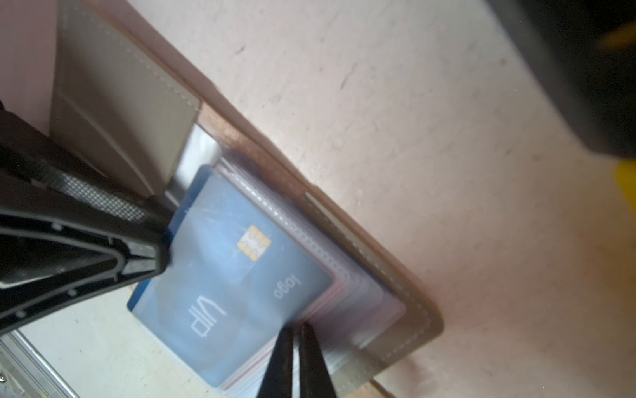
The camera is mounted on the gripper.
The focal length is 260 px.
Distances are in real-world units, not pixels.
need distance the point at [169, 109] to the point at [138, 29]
Around 2.6 cm

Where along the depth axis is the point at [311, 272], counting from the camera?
Around 9.0 cm

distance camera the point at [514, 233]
Around 7.3 cm

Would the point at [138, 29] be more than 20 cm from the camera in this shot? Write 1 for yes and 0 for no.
0

